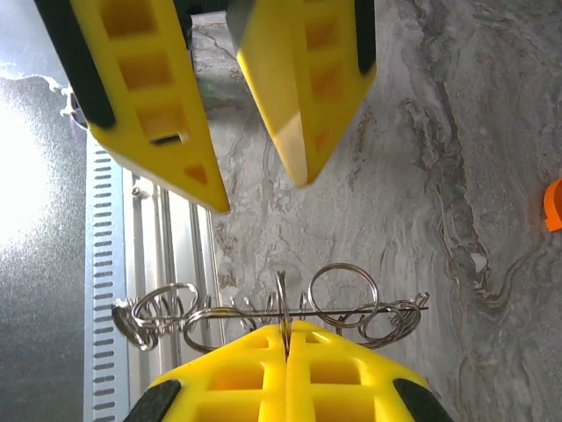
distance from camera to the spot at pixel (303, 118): 9.3 centimetres.
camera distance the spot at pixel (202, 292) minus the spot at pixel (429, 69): -12.8 centimetres.
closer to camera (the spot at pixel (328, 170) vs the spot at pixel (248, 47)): The spot at pixel (248, 47).
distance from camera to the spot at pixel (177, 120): 8.5 centimetres.
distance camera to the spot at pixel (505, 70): 48.9 centimetres.
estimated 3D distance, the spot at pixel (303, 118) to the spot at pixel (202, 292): 29.1 centimetres.
